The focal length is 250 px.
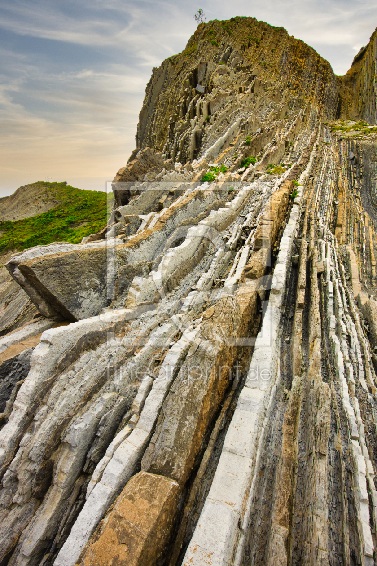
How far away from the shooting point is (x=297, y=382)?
3.99m

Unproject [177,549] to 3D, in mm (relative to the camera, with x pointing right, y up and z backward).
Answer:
(-127, -3076, -2912)

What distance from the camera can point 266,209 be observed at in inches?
321

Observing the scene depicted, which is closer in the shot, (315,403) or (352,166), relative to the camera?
(315,403)

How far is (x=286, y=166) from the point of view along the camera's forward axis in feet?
48.2

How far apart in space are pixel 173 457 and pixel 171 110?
1209 inches

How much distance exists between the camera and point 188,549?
8.53ft

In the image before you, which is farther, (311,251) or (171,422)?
(311,251)

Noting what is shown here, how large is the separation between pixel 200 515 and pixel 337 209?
42.2 feet

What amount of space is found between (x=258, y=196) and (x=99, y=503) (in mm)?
10677

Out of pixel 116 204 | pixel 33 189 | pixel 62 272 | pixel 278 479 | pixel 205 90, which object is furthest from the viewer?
pixel 33 189

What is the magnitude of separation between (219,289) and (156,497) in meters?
4.23

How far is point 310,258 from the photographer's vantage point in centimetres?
678

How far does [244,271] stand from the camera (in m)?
6.02

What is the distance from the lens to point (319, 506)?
2.71m

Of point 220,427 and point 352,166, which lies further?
point 352,166

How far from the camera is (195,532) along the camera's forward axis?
8.79ft

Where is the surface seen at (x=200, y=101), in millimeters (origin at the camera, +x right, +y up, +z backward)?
(941, 14368, -19922)

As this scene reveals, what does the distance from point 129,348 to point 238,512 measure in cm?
310

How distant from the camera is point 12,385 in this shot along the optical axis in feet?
16.6

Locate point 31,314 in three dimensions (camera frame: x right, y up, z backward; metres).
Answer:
(-5.82, -1.17, -9.32)

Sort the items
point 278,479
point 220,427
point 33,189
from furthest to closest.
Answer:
point 33,189, point 220,427, point 278,479

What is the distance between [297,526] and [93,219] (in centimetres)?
2924
